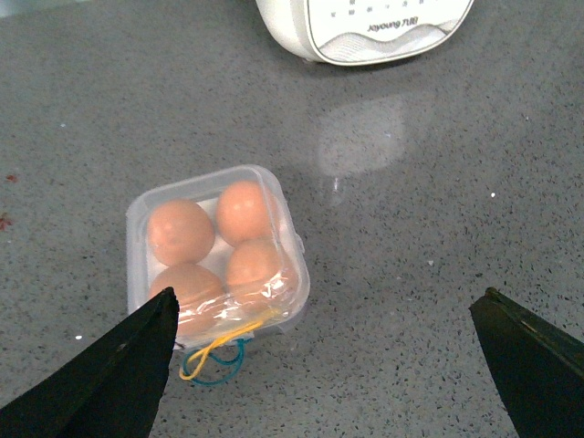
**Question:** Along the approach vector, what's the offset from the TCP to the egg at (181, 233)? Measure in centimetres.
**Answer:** 10.8 centimetres

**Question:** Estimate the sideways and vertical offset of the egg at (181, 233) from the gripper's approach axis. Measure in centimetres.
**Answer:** 7.4 centimetres left, 4.3 centimetres down

